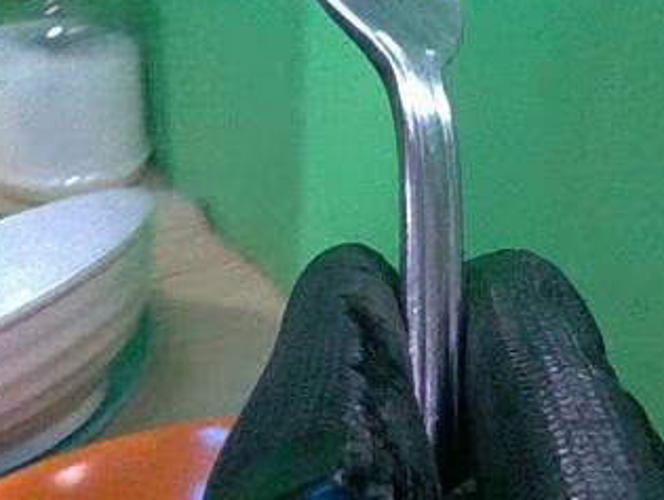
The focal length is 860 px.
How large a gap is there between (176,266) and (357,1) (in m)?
0.356

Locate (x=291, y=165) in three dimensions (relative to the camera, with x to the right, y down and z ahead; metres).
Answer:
(-0.018, -0.038, 0.382)

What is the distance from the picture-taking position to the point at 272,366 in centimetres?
7.3

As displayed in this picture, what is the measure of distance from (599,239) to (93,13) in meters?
0.350

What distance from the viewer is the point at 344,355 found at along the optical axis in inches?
2.75

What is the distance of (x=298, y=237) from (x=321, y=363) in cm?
32.2

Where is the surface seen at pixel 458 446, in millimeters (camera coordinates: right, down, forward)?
(12, 18, 78)

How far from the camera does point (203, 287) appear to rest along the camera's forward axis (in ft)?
1.428

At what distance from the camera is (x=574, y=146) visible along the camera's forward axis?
22.8 centimetres

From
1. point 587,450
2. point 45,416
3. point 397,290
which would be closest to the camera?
point 587,450

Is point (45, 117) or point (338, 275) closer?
point (338, 275)

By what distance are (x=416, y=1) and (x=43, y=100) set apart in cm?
41.0

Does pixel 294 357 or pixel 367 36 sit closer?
pixel 294 357

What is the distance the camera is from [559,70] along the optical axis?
22.7 centimetres

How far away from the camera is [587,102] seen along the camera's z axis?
221mm

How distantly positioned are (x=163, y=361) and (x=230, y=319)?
4.2 centimetres

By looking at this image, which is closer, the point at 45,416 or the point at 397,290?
the point at 397,290

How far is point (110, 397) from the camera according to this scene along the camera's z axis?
1.076ft

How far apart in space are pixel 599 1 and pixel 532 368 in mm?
165

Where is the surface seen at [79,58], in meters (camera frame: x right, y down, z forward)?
(-0.142, -0.108, 0.482)

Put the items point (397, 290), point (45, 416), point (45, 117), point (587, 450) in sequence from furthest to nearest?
point (45, 117)
point (45, 416)
point (397, 290)
point (587, 450)

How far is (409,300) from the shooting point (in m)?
0.084

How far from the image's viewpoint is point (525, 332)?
2.92 inches
